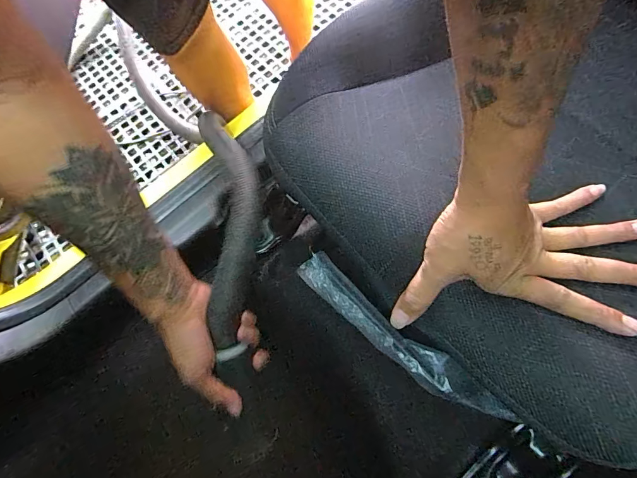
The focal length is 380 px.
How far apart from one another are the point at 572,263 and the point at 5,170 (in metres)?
0.418

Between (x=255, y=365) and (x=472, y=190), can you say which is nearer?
(x=472, y=190)

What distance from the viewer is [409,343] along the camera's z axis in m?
0.379

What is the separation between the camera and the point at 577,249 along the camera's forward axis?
0.303 metres

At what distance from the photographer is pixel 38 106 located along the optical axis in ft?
0.853

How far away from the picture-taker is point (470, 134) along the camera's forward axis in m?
0.238

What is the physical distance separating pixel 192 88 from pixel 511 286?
1.967 feet

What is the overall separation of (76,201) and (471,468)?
1.475ft

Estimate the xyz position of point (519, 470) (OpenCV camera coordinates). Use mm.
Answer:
(204, 234, 373)

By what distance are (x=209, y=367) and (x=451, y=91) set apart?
14.40 inches

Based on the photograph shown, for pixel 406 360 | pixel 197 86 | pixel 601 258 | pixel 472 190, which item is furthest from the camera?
pixel 197 86

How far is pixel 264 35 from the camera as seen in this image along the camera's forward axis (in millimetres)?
1134

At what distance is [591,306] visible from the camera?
0.902 feet

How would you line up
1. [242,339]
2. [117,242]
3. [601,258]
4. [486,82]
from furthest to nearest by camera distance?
1. [242,339]
2. [117,242]
3. [601,258]
4. [486,82]

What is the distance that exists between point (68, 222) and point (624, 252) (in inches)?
17.25

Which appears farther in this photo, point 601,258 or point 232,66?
point 232,66

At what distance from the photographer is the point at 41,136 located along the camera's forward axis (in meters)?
0.266

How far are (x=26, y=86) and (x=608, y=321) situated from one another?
16.89 inches

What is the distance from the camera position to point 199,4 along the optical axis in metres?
0.545

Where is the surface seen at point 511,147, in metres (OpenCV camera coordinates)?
(0.116, -0.054, 0.227)

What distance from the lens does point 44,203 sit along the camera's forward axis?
28.5cm

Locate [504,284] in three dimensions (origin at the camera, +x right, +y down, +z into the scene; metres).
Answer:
(0.147, 0.036, 0.295)

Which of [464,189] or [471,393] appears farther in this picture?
[471,393]
